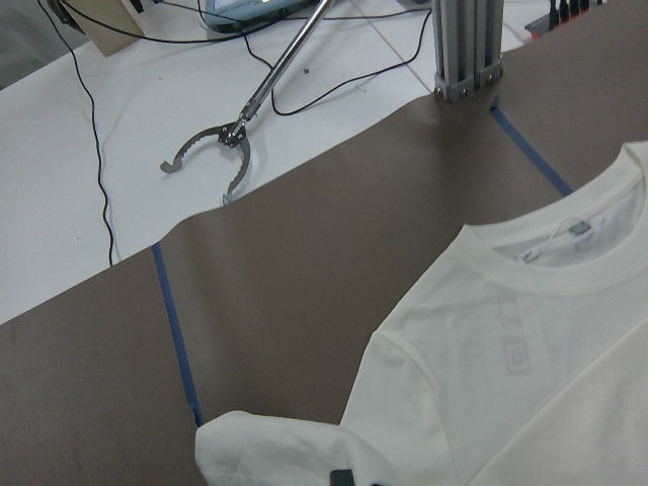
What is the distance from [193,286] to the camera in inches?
21.54

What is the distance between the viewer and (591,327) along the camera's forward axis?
15.86 inches

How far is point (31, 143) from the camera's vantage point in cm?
100.1

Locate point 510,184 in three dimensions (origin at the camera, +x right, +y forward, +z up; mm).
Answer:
(197, 498, 64)

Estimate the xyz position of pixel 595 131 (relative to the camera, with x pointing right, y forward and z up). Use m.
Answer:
(0.291, 0.504, 0.123)

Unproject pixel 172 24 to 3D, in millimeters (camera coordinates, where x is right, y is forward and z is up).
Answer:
(-342, 1060, 498)

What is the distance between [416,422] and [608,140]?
35.4 cm

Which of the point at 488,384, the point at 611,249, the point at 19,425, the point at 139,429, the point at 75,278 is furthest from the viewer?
the point at 75,278

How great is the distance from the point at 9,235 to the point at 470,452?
86.8 cm

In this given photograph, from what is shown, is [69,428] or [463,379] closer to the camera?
[463,379]

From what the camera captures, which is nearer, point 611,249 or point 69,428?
point 611,249

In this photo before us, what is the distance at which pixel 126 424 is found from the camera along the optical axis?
481mm

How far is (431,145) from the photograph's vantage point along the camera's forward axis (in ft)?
1.810

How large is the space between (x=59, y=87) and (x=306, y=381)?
100.5 centimetres

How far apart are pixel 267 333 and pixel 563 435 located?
0.920 ft

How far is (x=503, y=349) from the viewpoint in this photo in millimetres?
413

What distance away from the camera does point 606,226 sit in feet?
1.462

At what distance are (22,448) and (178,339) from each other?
0.199 meters

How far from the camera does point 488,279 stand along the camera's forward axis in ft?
1.480

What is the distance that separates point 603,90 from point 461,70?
161 mm

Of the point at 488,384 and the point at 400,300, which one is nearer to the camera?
the point at 488,384

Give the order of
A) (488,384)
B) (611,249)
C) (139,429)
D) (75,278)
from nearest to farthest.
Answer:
(488,384)
(611,249)
(139,429)
(75,278)

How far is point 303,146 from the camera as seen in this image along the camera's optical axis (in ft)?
2.525
